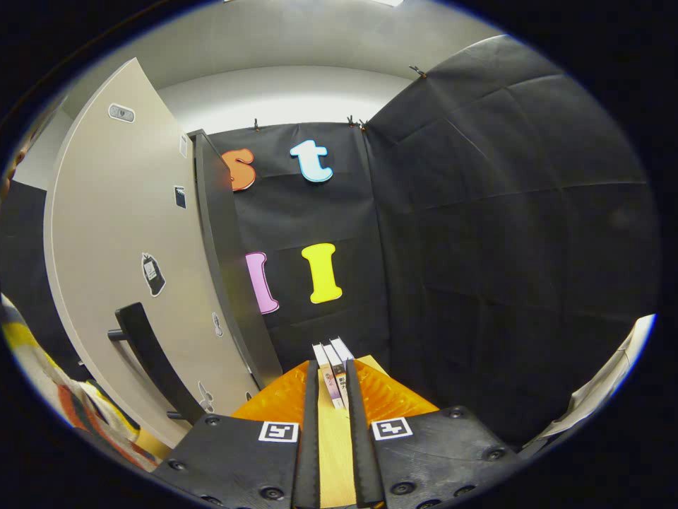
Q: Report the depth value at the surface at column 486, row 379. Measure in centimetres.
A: 58.4 centimetres
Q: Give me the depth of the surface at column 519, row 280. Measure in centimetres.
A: 51.0 centimetres
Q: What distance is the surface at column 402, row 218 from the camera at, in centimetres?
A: 102.2 centimetres
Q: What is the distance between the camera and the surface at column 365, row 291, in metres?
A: 1.144 metres
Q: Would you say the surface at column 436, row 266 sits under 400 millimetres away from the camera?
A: No
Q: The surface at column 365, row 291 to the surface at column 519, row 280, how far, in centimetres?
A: 76.1 centimetres
